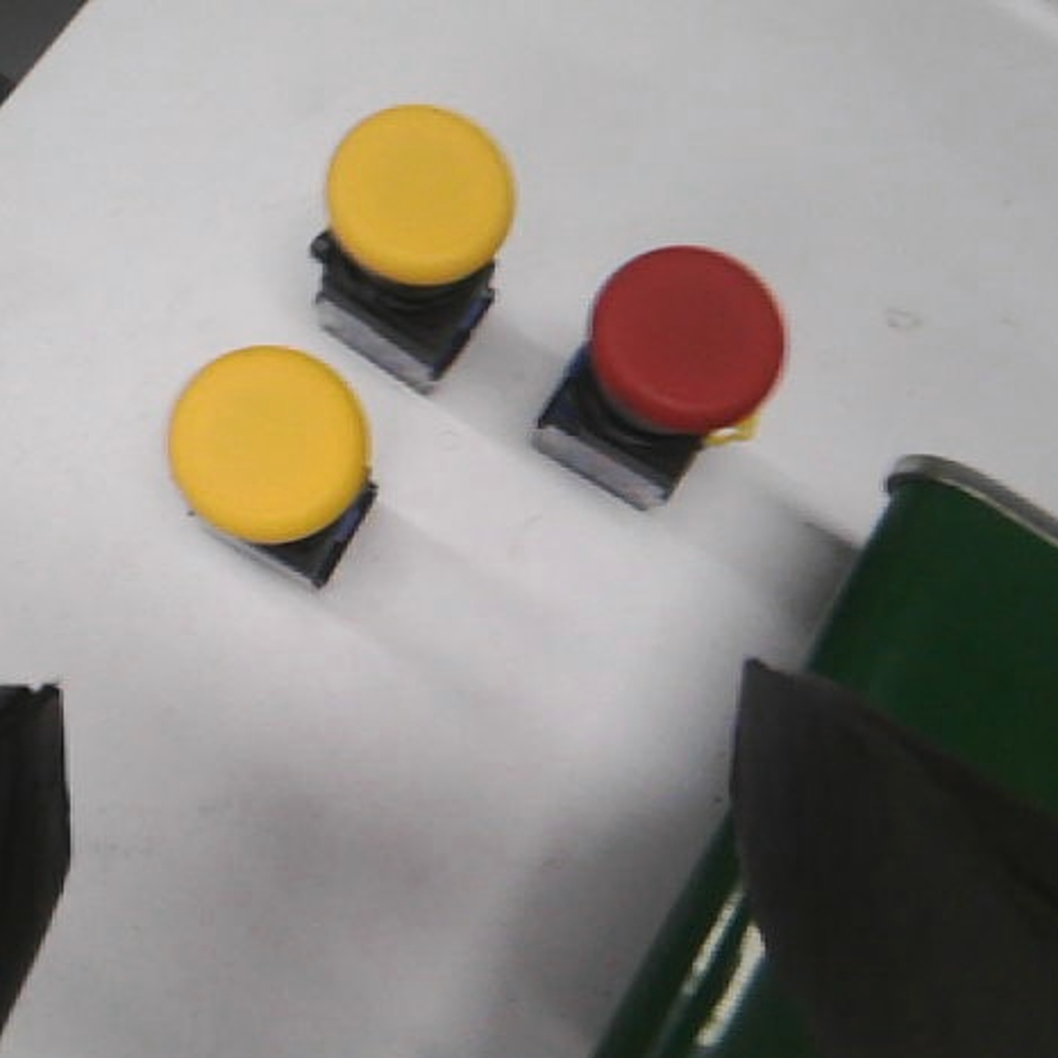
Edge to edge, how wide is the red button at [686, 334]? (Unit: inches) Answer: About 1.5 inches.
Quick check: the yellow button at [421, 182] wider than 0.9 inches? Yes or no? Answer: Yes.
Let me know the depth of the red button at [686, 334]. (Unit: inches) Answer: I'd estimate 8.5 inches.
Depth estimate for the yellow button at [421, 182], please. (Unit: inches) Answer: That's 8.7 inches.
